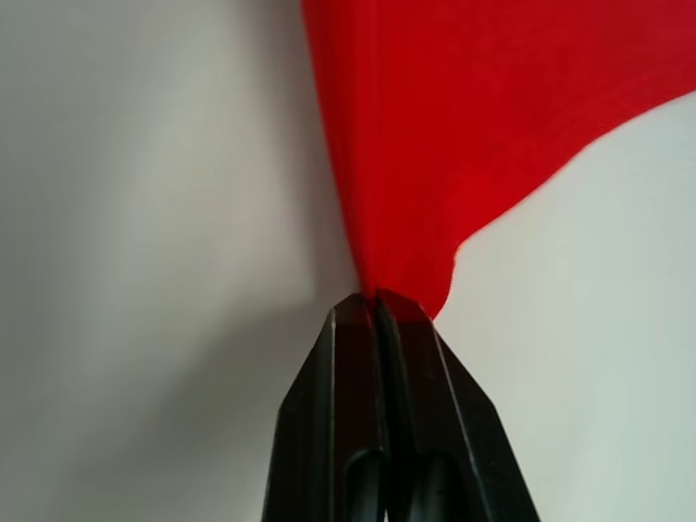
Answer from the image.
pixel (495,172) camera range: 11.1 cm.
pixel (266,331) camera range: 9.0 cm.
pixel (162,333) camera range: 8.1 cm.
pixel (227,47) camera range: 8.3 cm.
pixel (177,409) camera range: 8.1 cm.
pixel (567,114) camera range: 12.2 cm.
